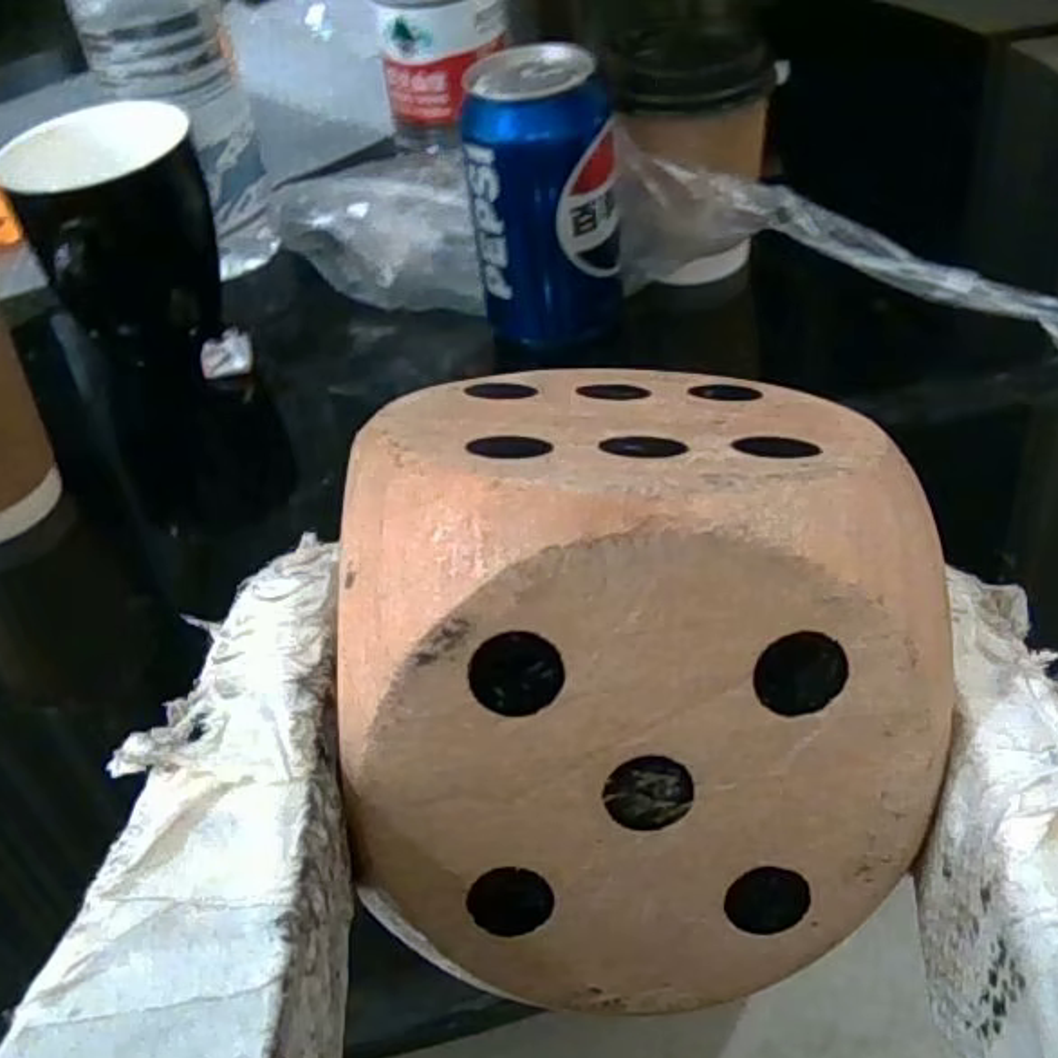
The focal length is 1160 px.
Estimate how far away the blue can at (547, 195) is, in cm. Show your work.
Actual size: about 6.3 cm
Opposite edges: (471, 203), (613, 189)
Size in the image = sqrt((613 - 471)^2 + (203 - 189)^2) = 143 px
Depth = focal length * actual size / size in the image = 1160 * 6.3 / 143 = 51.1 cm
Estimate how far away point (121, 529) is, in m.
0.50
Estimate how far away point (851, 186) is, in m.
0.63
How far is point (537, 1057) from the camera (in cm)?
77.5
